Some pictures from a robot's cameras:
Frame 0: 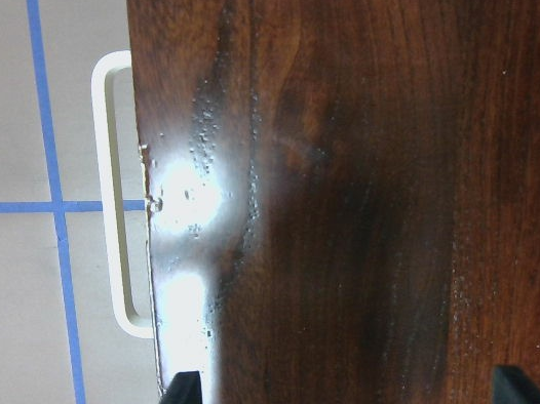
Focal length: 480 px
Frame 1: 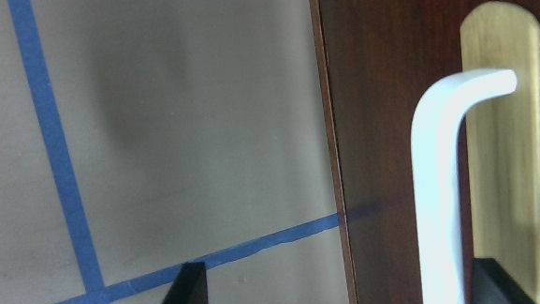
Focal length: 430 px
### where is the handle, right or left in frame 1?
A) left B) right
B) right

